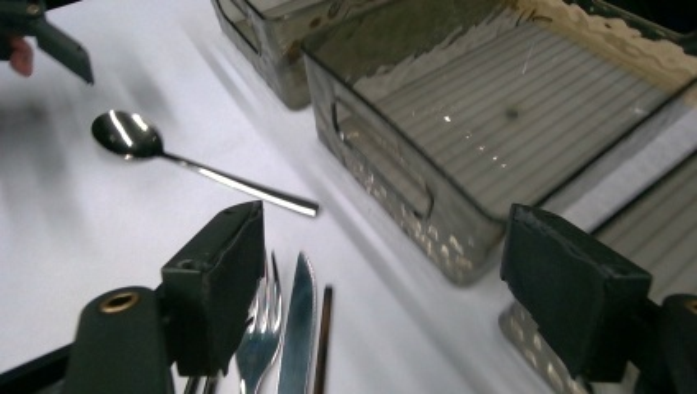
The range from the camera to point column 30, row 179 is 25.9 cm.
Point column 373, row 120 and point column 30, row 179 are 26.1 cm apart.
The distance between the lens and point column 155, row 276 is 21.2 cm.
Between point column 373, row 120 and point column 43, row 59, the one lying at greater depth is point column 43, row 59.
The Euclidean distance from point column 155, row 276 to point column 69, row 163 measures 13.2 cm.
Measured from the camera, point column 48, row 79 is 32.4 cm away.
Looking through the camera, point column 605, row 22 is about 29.4 cm away.
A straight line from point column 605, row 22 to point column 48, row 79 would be 49.0 cm long.
